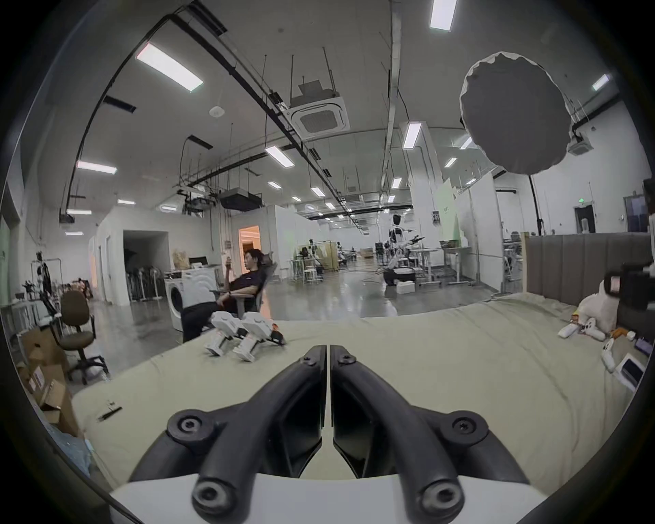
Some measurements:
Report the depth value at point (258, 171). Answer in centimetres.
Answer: 677.8 centimetres
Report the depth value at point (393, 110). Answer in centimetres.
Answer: 351.5 centimetres
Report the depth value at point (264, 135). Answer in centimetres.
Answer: 466.4 centimetres
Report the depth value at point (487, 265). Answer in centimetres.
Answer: 248.6 centimetres
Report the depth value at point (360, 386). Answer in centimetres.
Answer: 6.7 centimetres
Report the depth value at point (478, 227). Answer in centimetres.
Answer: 266.9 centimetres
